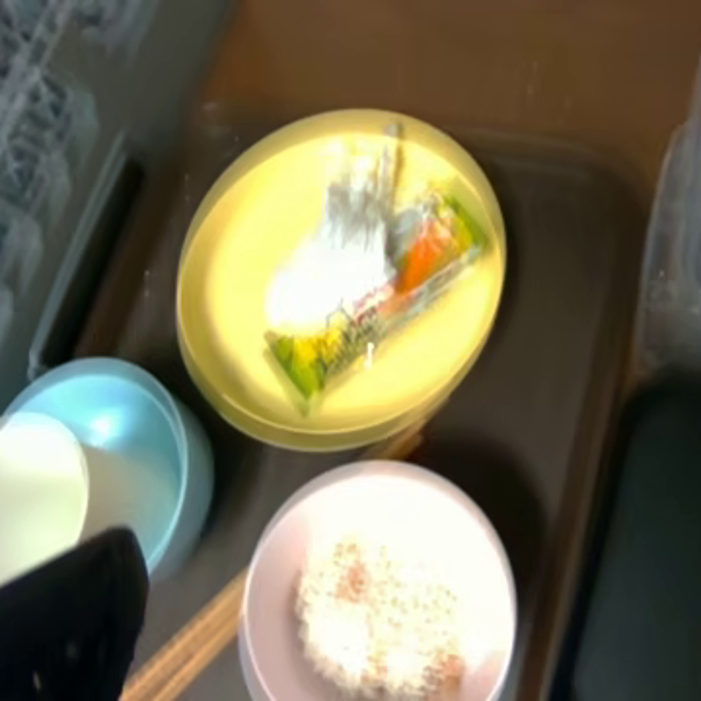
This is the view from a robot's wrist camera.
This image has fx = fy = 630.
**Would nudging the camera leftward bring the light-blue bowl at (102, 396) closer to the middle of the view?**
yes

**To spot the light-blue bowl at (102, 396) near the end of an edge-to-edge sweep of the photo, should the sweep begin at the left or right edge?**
right

